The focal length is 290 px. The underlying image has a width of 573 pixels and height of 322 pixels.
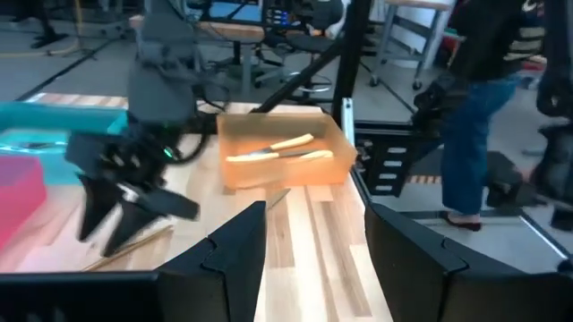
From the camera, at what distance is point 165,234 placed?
42.7cm

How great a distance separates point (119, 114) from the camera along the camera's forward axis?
1.980 feet

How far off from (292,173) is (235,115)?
20.5 cm

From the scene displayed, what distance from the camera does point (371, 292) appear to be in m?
0.384

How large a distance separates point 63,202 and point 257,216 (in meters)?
0.511

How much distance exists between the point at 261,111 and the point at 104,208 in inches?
15.57

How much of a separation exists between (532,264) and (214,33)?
7.483ft

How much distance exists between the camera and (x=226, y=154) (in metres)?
0.615

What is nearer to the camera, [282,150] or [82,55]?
[282,150]

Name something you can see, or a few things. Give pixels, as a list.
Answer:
- person [483, 99]

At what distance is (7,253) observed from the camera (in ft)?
1.230

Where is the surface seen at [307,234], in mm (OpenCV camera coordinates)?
(28, 112, 456)

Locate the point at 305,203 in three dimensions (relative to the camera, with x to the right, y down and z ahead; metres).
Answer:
(0.029, 0.070, 0.515)

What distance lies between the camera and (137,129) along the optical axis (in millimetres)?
315

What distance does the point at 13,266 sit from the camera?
0.362 m

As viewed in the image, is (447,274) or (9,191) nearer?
(447,274)

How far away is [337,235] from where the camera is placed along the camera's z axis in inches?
18.11

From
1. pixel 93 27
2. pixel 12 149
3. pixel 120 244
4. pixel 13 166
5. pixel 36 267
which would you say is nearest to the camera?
pixel 120 244
